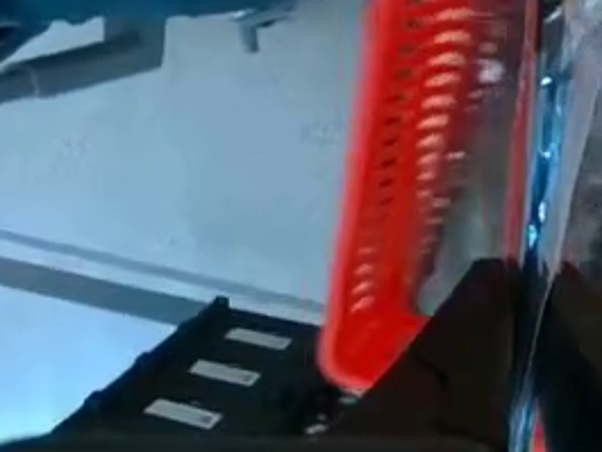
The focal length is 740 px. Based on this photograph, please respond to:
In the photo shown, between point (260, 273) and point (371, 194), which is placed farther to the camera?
point (260, 273)

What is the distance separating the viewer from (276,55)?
120.5 centimetres

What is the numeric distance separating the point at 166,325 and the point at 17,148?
458 millimetres

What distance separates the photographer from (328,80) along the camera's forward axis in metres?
1.18

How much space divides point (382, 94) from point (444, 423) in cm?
14.3

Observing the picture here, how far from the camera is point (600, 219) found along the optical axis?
21.4cm

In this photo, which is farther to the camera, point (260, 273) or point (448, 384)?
point (260, 273)

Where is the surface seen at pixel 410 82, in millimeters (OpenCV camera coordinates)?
(31, -40, 204)

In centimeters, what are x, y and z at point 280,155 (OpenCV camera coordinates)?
(-2.9, -12.1, 127.7)

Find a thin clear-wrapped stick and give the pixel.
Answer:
(546,48)

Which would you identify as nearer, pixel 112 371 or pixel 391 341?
pixel 391 341

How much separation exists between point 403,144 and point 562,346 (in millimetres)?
144

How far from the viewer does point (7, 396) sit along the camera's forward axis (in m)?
1.96

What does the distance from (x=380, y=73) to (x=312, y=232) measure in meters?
1.12

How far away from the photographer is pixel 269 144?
1279 mm

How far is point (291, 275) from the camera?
1.37 m

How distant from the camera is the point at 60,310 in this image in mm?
1734

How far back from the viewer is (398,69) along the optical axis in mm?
196
